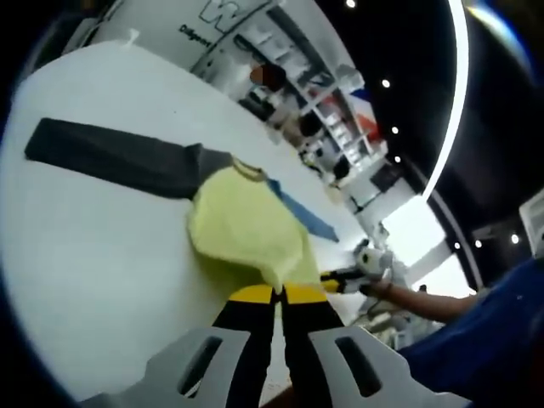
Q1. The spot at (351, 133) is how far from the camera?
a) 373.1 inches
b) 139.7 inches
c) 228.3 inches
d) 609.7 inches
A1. b)

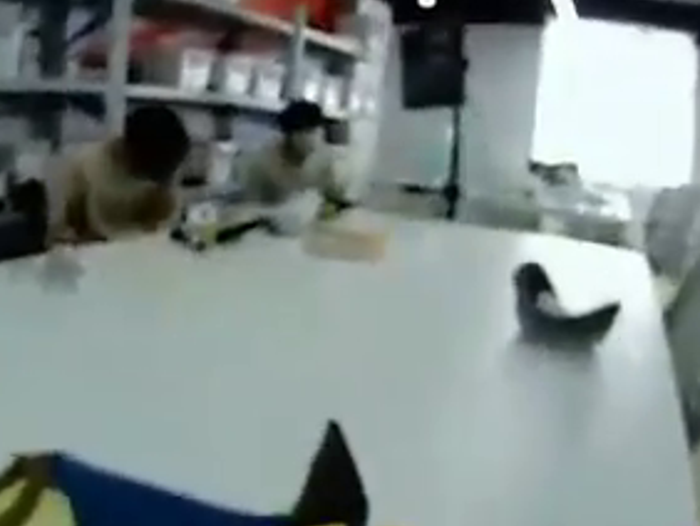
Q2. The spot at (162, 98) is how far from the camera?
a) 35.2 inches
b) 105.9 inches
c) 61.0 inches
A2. b)

